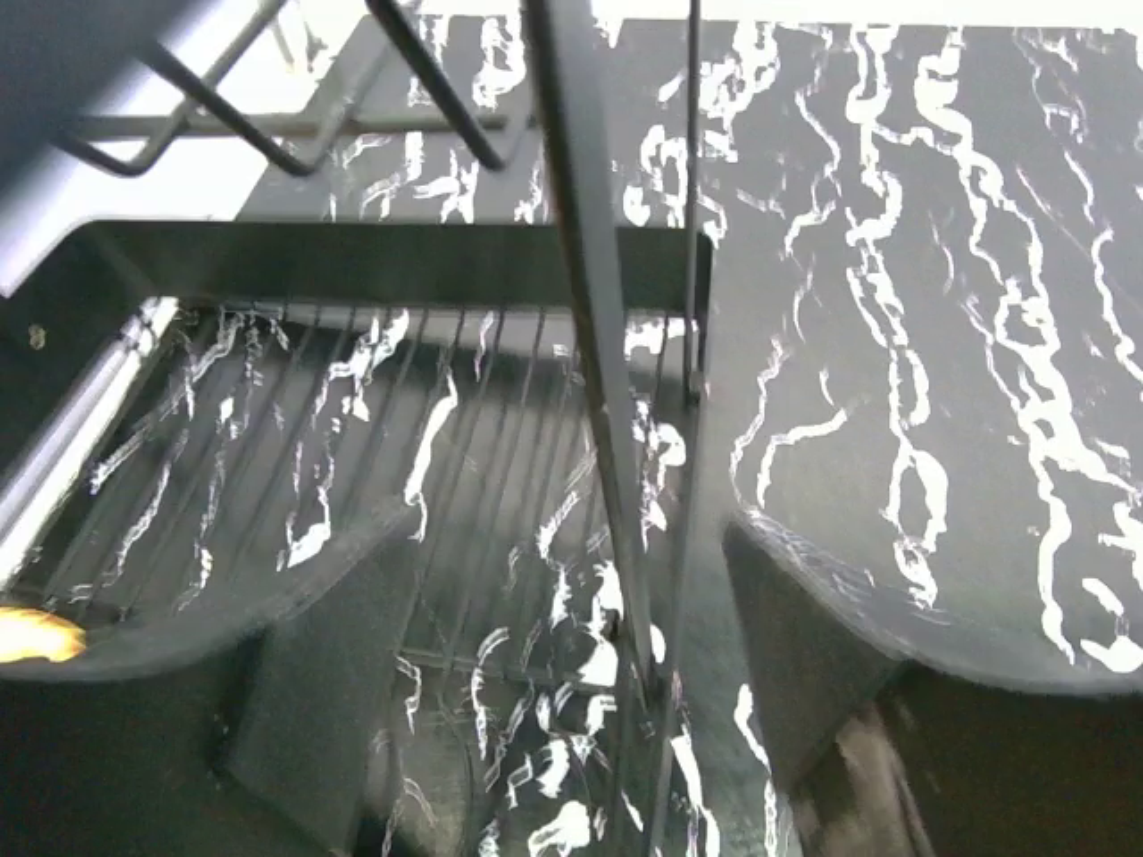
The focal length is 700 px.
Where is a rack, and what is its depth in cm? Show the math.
Location: (168, 557)
Edges: (13, 426), (697, 426)
Apparent size = 697 - 13 = 684 px
Real size ≈ 28.3 cm
Depth = focal length × real size / apparent size = 700 × 28.3 / 684 = 29.0 cm
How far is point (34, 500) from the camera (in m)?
0.283
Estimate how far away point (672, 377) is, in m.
0.295
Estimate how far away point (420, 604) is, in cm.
24.9
